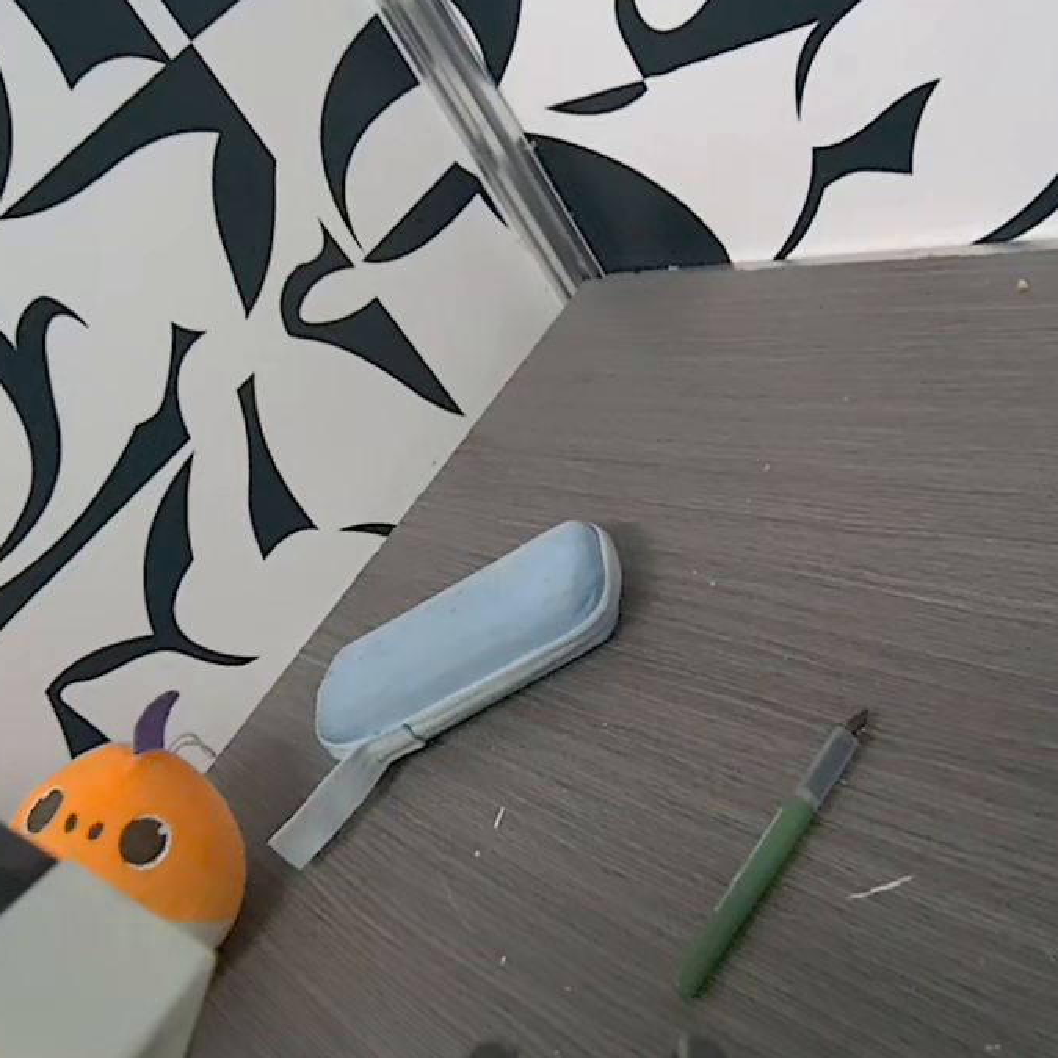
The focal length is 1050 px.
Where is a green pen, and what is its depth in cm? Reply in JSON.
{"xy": [798, 814], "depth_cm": 39.8}
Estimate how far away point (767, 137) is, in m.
0.661
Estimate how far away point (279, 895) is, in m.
0.538
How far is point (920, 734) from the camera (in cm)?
40.0
